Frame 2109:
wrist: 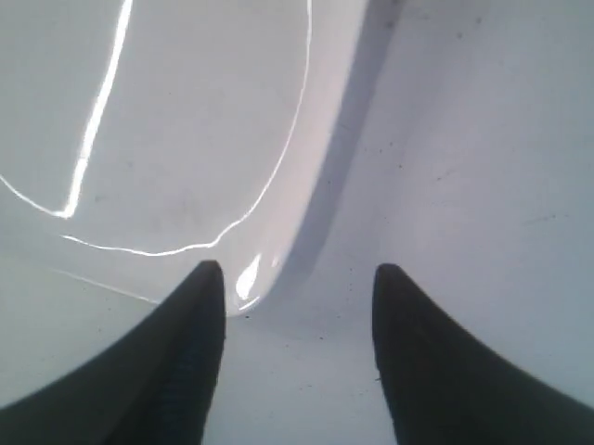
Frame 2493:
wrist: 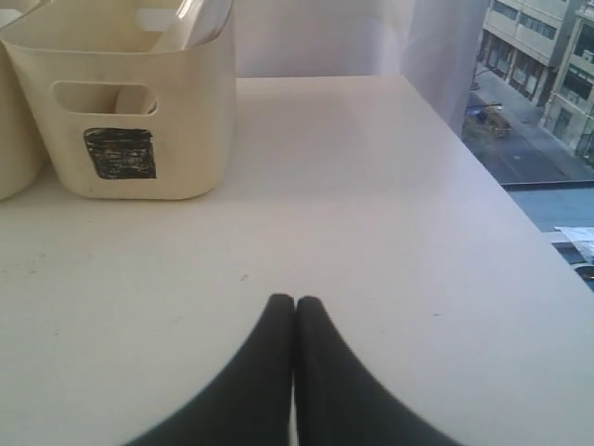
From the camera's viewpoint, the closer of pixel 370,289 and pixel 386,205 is pixel 370,289.
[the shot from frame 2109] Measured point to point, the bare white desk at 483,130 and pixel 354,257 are 0.096 m apart.
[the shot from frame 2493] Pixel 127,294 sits 0.345 m from the camera.
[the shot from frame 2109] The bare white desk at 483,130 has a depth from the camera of 0.239 m.
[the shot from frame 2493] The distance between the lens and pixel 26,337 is 0.313 m.
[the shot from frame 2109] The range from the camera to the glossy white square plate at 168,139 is 0.259 m.
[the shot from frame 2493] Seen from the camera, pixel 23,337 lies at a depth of 0.312 m.
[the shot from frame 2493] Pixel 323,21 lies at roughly 0.749 m from the camera.
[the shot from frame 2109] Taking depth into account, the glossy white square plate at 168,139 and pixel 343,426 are 0.194 m apart.
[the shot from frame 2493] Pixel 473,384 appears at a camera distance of 0.282 m.
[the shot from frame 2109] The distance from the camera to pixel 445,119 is 0.240 m.
